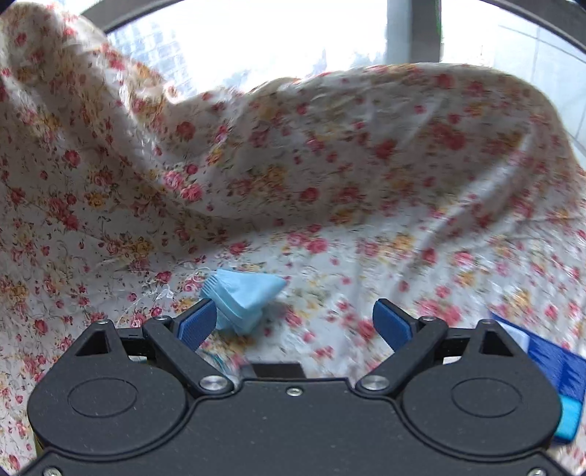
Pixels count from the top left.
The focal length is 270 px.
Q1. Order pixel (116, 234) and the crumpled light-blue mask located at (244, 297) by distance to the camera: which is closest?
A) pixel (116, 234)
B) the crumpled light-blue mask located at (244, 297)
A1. B) the crumpled light-blue mask located at (244, 297)

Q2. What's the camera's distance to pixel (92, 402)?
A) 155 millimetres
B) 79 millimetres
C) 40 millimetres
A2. C) 40 millimetres

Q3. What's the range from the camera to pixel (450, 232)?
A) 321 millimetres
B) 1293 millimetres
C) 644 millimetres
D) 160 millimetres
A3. A) 321 millimetres

